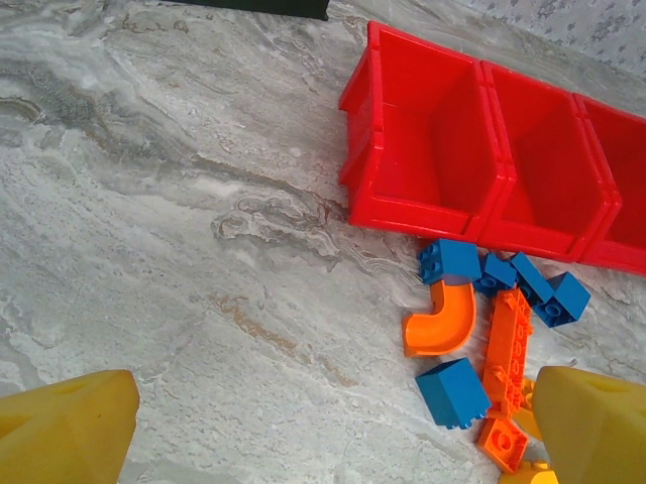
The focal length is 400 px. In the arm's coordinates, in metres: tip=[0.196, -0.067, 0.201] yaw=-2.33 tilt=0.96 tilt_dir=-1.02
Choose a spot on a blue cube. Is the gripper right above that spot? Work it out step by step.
Blue cube: pixel (454, 391)
Where the gripper would land: (229, 420)
Offset right in the image ~ 0.154 m
Offset up in the image ~ 0.021 m
Image right, in the arm's axes = (cos(yaw), sin(yaw)) = (cos(-2.33), sin(-2.33)) = (-0.688, -0.725)
Image up, in the arm's axes = (-sin(yaw), cos(yaw)) = (0.725, -0.688)
Move = offset right * image right + offset up * image up = 0.154 * (-0.688, -0.725) + 0.021 * (0.725, -0.688) = (-0.091, -0.126) m
Target = tip + move = (0.196, -0.067) + (-0.091, -0.126) = (0.105, -0.193) m
Distance to move = sqrt((-0.091)**2 + (-0.126)**2) = 0.155 m
Lined up (within 0.02 m)? 0.155 >= 0.02, so no
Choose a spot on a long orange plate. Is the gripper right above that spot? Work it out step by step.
Long orange plate: pixel (508, 343)
Where the gripper would land: (229, 420)
Offset right in the image ~ 0.211 m
Offset up in the image ~ 0.060 m
Image right, in the arm's axes = (cos(yaw), sin(yaw)) = (cos(-2.33), sin(-2.33)) = (-0.688, -0.725)
Image up, in the arm's axes = (-sin(yaw), cos(yaw)) = (0.725, -0.688)
Move = offset right * image right + offset up * image up = 0.211 * (-0.688, -0.725) + 0.060 * (0.725, -0.688) = (-0.102, -0.194) m
Target = tip + move = (0.196, -0.067) + (-0.102, -0.194) = (0.094, -0.261) m
Distance to move = sqrt((-0.102)**2 + (-0.194)**2) = 0.219 m
Lined up (within 0.02 m)? 0.219 >= 0.02, so no
